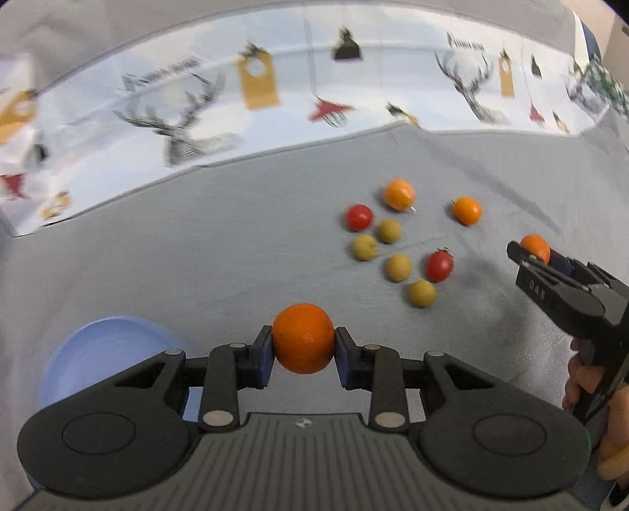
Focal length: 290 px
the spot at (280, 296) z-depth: 28.1 cm
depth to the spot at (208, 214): 33.4 cm
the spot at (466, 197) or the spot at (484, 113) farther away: the spot at (484, 113)
